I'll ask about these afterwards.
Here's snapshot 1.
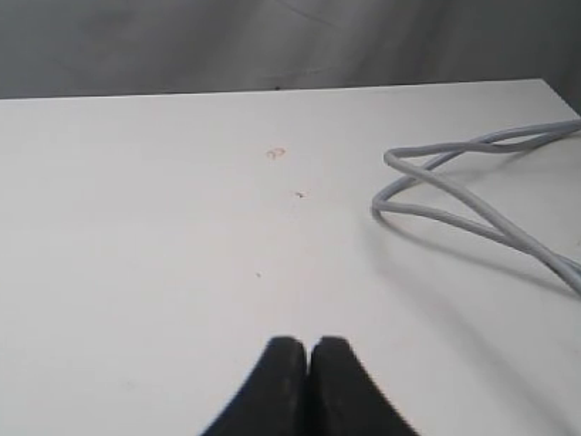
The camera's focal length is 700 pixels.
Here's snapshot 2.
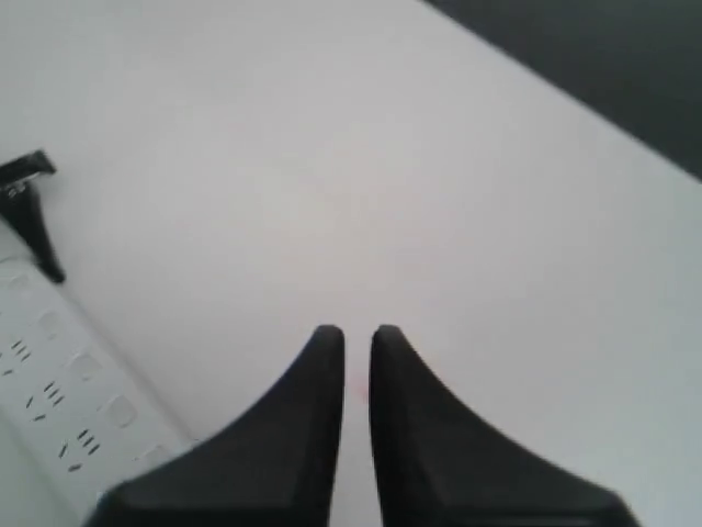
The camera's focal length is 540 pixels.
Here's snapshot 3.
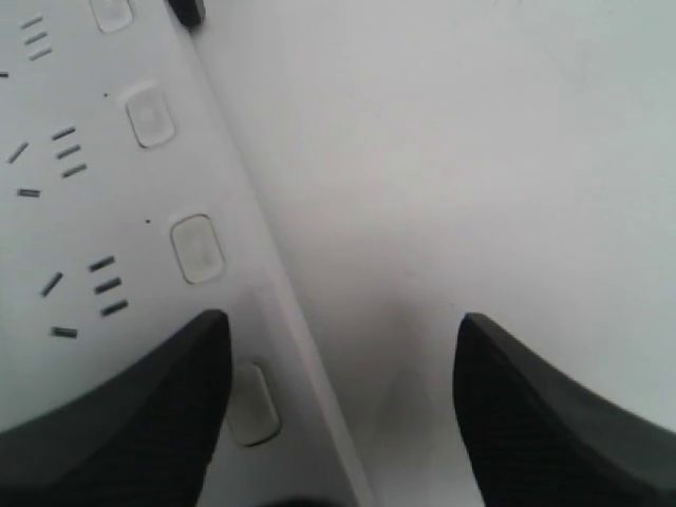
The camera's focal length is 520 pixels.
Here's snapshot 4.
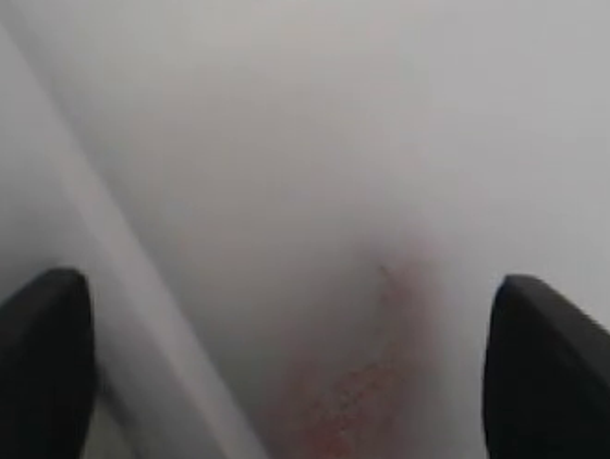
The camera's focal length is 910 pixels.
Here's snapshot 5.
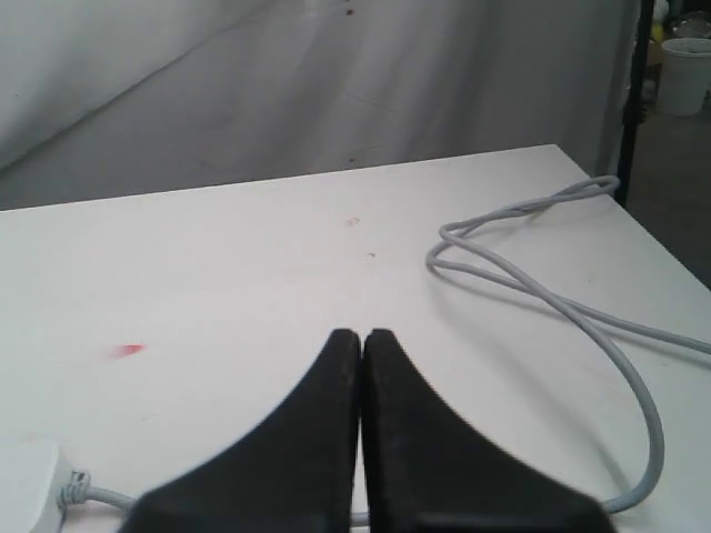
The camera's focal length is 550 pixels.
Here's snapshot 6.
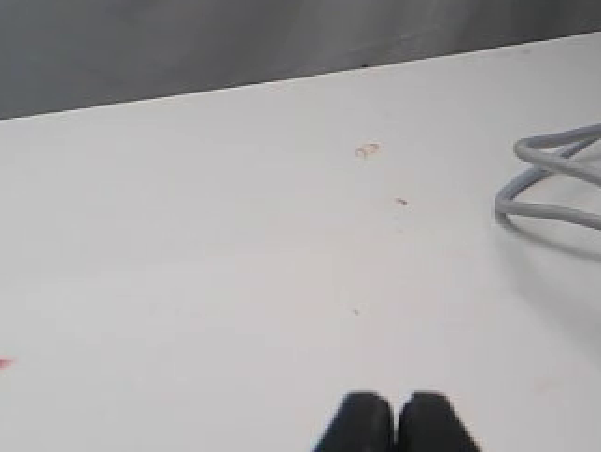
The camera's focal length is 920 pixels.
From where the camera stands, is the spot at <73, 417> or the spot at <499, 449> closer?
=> spot at <499, 449>
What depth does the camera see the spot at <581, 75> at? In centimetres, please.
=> 61.6
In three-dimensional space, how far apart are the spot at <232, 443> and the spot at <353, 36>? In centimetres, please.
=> 67.2
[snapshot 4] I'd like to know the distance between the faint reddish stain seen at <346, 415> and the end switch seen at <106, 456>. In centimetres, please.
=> 3.7
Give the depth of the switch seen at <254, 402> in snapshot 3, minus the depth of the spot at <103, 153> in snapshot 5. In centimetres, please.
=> -81.6
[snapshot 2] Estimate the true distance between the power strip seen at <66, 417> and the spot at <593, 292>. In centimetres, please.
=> 35.6
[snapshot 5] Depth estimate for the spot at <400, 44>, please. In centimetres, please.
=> 91.6
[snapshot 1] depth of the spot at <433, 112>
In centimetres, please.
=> 63.9
